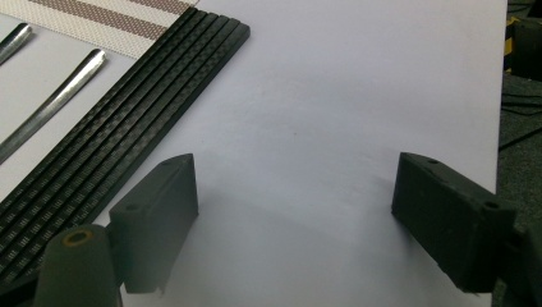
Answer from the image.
[request] Depth comparison between pixel (97, 275) and pixel (247, 189): which is farther?
[reply] Pixel (247, 189)
[request] Estimate how far pixel (97, 275) lies from pixel (473, 49) in the physical scene.
[reply] 18.0 centimetres
[request] what is distance of pixel (385, 73) to the camera
[reply] 13.5 centimetres
[request] Report the depth value at pixel (385, 151).
[reply] 11.5 centimetres
[request] Is pixel (315, 181) nearer the camera than pixel (473, 49), or is it the reverse?
[reply] Pixel (315, 181)
[request] How far from the camera would you say pixel (524, 87) is?
[reply] 91.6 centimetres
